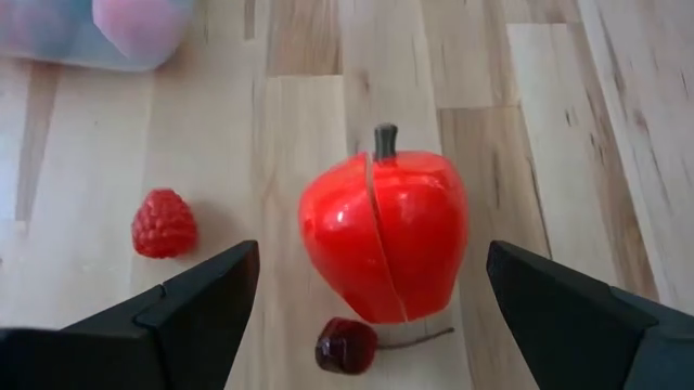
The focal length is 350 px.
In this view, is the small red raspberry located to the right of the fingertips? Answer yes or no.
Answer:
no
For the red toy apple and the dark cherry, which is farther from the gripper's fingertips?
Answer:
the dark cherry
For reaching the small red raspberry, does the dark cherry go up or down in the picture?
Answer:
up
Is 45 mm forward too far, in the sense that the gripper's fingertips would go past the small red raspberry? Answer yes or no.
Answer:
yes
